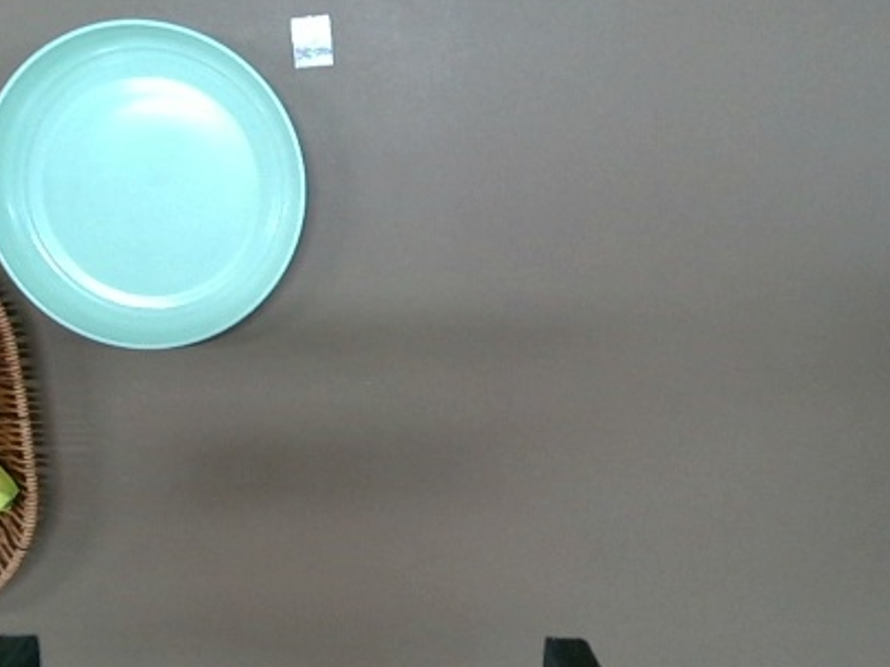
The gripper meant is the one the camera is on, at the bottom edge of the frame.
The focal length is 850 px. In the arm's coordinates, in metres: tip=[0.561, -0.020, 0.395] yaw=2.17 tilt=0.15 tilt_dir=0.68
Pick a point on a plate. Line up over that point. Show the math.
Plate: pixel (139, 165)
Where the gripper would land: (325, 287)
Gap right in the picture ≈ -0.114 m
Gap up in the picture ≈ 0.081 m
Picture right, in the arm's axes = (cos(yaw), sin(yaw)) = (cos(2.17), sin(2.17)) = (-0.564, 0.826)
Picture up, in the arm's axes = (-sin(yaw), cos(yaw)) = (-0.826, -0.564)
Move = gap right · picture right + gap up · picture up = -0.114 · (-0.564, 0.826) + 0.081 · (-0.826, -0.564) = (-0.003, -0.140) m
Goal = tip + move = (0.561, -0.020) + (-0.003, -0.140) = (0.558, -0.160) m
Length of the move = √((-0.003)² + (-0.140)²) = 0.140 m
Already lined up (within 0.02 m)? 0.140 ≥ 0.02, so no
